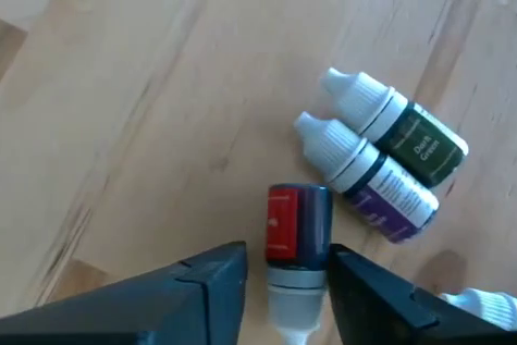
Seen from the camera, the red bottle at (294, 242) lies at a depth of 9.7 centimeters.
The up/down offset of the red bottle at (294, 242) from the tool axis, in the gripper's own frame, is 1.0 centimeters up.
